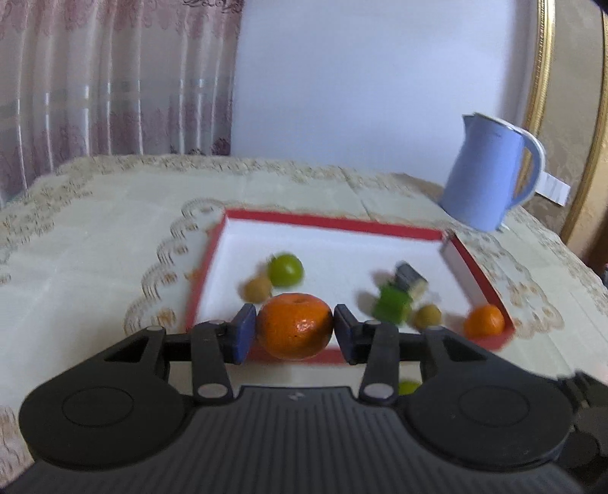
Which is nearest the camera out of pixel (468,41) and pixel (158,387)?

pixel (158,387)

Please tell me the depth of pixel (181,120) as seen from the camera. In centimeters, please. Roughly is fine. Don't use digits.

one hundred two centimetres

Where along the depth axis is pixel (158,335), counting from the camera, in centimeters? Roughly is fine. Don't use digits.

nine centimetres

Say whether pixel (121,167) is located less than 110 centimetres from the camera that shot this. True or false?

true

